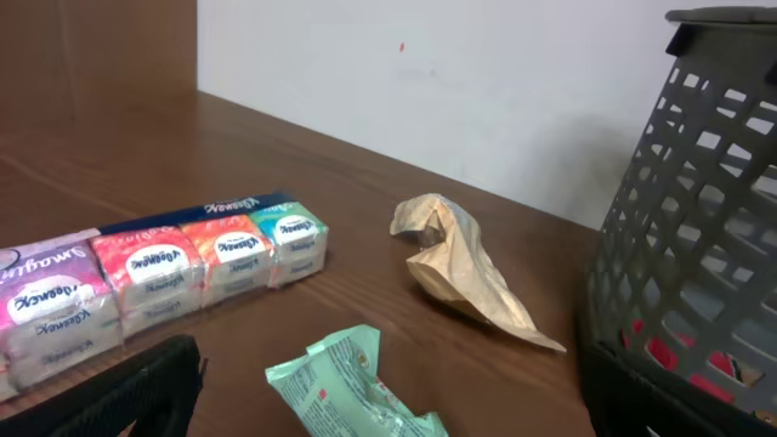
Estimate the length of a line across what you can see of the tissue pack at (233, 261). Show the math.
Actual span ≈ 6.0 cm
Opposite edges: (222, 218), (242, 292)
Span in the image = √((242 − 222)² + (292 − 218)²) = 77 px
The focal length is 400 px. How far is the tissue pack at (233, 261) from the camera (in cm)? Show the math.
Depth = focal length × actual span / span in the image = 400 × 6.0 / 77 = 31.2 cm
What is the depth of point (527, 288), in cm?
42.9
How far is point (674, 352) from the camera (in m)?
0.227
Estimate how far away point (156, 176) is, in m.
0.448
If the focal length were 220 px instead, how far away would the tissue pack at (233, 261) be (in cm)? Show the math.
Depth = focal length × actual span / span in the image = 220 × 6.0 / 77 = 17.1 cm
